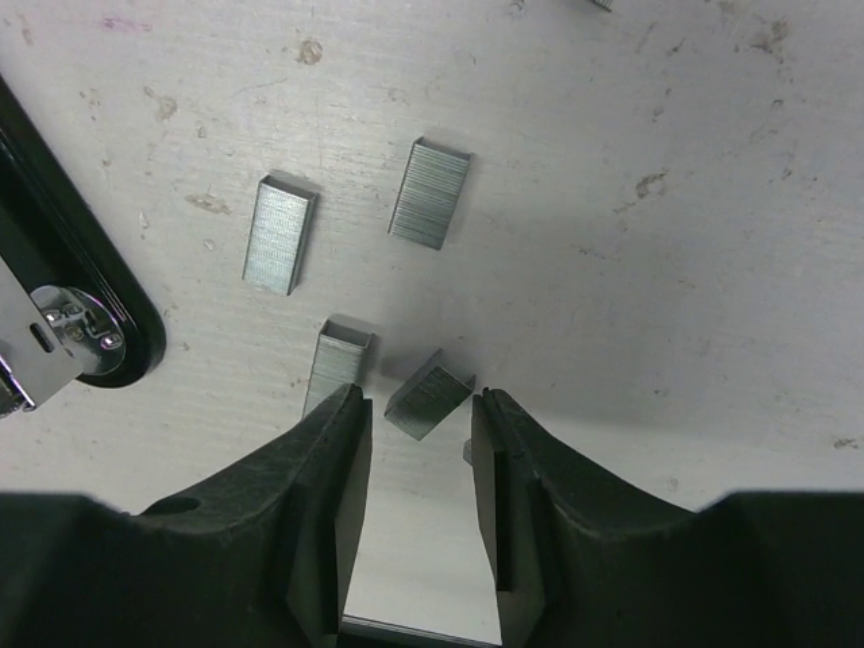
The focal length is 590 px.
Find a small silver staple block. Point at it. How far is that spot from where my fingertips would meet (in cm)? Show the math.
Where the fingertips would meet: at (419, 395), depth ≈ 14.9 cm
Small silver staple block: at (425, 201), depth ≈ 12.7 cm
Forward = object depth - fingertip depth = 12.7 - 14.9 = -2.2 cm
Right of the fingertips ≈ 0.2 cm
Down from the fingertips ≈ -4.5 cm
Distance = √(forward² + right² + down²) = √((-2.2)² + 0.2² + (-4.5)²) = 5.0 cm
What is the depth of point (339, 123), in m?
0.129
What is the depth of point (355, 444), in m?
0.120
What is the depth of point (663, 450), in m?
0.161
